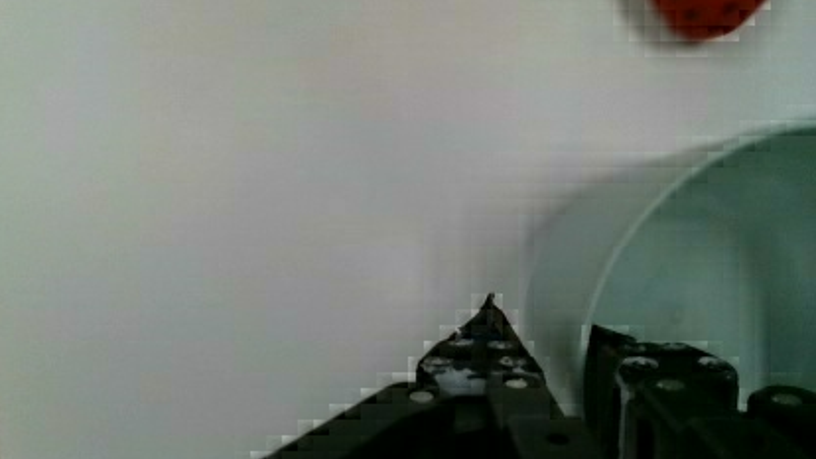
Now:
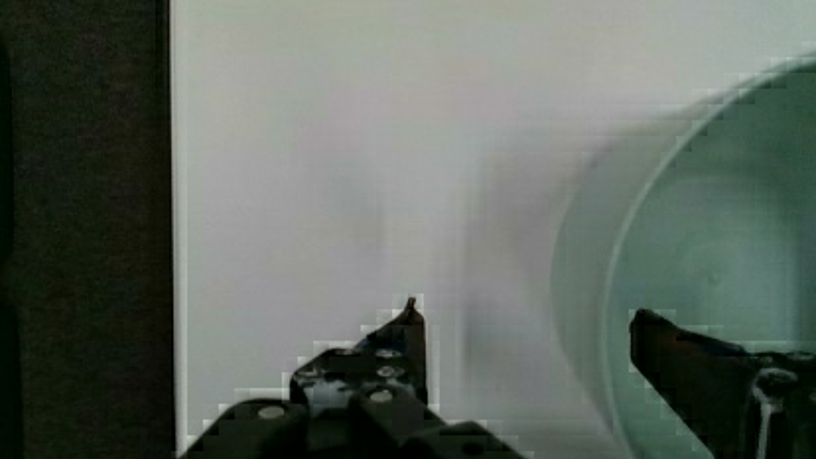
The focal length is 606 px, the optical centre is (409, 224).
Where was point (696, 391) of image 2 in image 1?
on the gripper
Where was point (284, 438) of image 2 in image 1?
on the gripper
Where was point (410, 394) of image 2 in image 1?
on the gripper
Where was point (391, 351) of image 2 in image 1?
on the gripper
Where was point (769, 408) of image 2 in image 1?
on the gripper
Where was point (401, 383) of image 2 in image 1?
on the gripper
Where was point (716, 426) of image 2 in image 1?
on the gripper
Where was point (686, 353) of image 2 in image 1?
on the gripper
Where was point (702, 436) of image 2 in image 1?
on the gripper
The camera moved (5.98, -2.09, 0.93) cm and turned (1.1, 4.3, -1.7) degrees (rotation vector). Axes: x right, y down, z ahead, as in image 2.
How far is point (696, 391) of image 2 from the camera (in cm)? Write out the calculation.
In image 1: it moves with the camera, so can't triangulate
Depth by eye ≈ 13.8 cm
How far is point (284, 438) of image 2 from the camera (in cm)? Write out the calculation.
In image 1: it moves with the camera, so can't triangulate
Depth by eye ≈ 9.4 cm
